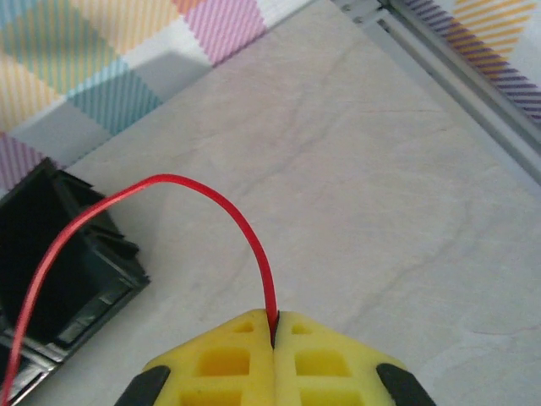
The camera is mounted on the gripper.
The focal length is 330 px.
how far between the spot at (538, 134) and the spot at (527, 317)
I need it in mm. 180 mm or so.
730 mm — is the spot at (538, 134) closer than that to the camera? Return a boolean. True
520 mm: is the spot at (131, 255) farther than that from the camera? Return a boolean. False
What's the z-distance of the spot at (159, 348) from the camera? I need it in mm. It's 339 mm away.
